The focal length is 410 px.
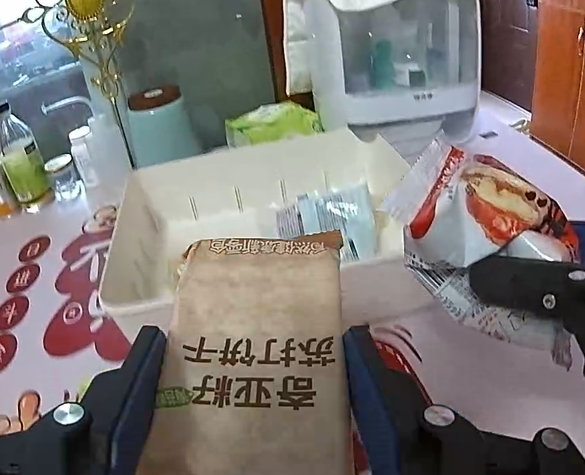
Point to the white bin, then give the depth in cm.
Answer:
[144, 248], 44.3 cm

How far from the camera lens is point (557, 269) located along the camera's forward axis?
0.119 metres

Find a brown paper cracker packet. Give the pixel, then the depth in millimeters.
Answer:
[258,381], 103 millimeters

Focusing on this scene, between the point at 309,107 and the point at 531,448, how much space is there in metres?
0.681

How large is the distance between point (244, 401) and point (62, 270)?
46.6 centimetres

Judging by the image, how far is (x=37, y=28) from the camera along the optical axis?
1.720ft

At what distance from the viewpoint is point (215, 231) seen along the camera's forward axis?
503 mm

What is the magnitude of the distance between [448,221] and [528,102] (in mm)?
3052

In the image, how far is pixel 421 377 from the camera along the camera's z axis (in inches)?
12.48

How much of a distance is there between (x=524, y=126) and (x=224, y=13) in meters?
2.245

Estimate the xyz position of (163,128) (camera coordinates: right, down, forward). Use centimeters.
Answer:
(-19.0, -16.4, 57.9)

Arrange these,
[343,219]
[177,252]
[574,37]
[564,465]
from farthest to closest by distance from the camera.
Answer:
[574,37], [177,252], [343,219], [564,465]

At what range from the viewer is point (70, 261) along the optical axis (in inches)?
19.04

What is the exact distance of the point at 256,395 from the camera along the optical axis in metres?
0.100

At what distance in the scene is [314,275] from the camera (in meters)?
0.132

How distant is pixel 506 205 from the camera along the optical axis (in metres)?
0.140

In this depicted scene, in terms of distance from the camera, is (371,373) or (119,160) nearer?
(371,373)

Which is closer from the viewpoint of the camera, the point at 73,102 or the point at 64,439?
the point at 64,439

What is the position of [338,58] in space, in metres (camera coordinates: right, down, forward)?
(0.065, -0.235, 0.504)
